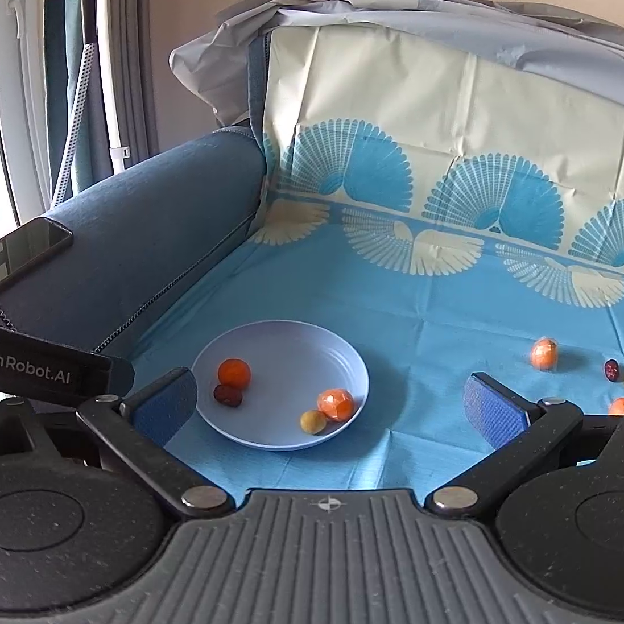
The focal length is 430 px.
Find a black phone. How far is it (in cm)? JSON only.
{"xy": [8, 260], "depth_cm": 36.1}
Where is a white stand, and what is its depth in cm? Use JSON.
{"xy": [102, 36], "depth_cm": 71.4}
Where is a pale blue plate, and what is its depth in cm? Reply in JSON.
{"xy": [278, 342], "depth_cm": 52.4}
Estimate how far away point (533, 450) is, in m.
0.070
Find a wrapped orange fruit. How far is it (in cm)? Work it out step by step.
Position in the image: (335, 404)
Edge pixels: (317, 405), (356, 405)
Size in pixels = 356 - 317 = 39 px
Actual size ≈ 4.1 cm
Depth = focal length · actual size / size in pixels = 430 · 4.1 / 39 = 45.2 cm
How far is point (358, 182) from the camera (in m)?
0.794
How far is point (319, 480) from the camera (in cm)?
37.1
